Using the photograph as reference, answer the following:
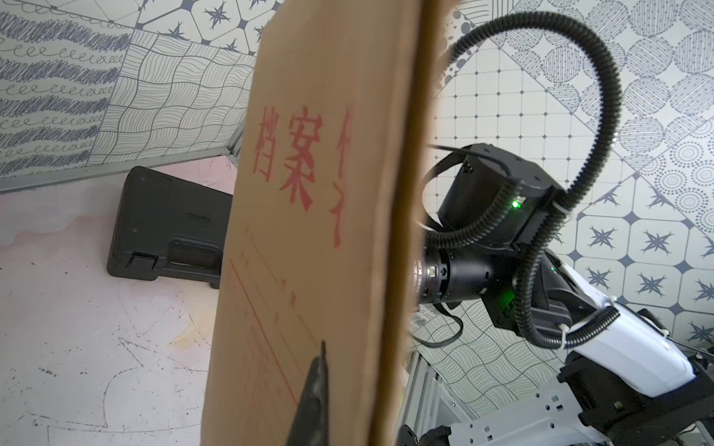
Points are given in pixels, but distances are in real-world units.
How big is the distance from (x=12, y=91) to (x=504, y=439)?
0.781 m

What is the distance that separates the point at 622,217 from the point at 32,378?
3.065 feet

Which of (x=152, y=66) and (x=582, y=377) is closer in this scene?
(x=582, y=377)

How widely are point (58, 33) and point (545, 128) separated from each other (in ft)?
2.624

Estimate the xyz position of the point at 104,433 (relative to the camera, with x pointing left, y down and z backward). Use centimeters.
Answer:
(29.4, 22.8, -36.8)

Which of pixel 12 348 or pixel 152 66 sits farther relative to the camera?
pixel 152 66

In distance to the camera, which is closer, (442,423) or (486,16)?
(486,16)

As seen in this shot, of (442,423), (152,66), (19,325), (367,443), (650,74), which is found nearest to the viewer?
(367,443)

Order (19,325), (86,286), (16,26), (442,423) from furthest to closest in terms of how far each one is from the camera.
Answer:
(442,423) > (86,286) > (19,325) > (16,26)

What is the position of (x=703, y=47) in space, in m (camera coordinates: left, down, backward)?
(-0.552, -0.265, -0.540)

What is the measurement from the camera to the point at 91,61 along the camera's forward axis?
41.5 centimetres

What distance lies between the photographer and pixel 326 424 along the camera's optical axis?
2.98 inches

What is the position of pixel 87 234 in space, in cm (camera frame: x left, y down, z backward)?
(42.5, 1.7, -47.4)

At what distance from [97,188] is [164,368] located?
1.052 ft

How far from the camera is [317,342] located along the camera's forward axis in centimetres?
8.9

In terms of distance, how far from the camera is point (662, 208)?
627 mm

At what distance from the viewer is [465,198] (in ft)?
0.799

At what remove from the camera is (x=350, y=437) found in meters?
0.068

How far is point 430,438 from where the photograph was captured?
1.778 ft

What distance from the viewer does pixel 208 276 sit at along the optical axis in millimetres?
536

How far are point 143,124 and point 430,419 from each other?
2.783 feet

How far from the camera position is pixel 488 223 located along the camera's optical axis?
8.93 inches

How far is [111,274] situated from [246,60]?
0.486 meters
